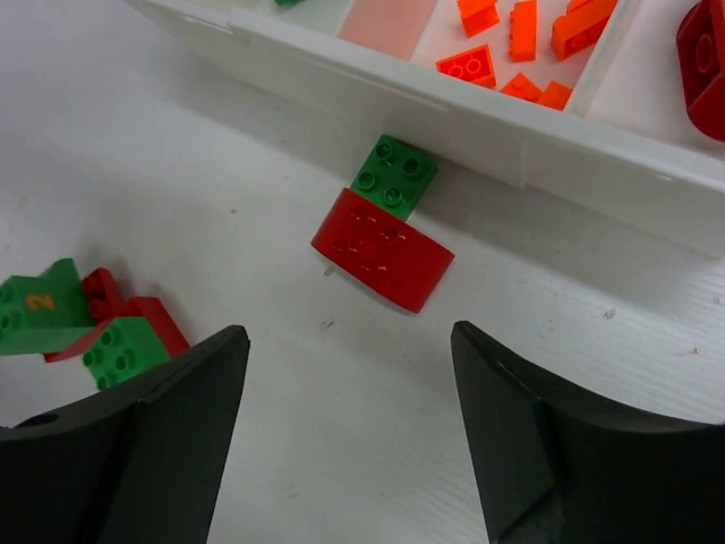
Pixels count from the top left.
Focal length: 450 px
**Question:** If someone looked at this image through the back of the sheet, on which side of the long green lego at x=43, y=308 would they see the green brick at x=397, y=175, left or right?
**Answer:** Left

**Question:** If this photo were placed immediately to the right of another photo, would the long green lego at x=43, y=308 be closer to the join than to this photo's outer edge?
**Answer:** Yes

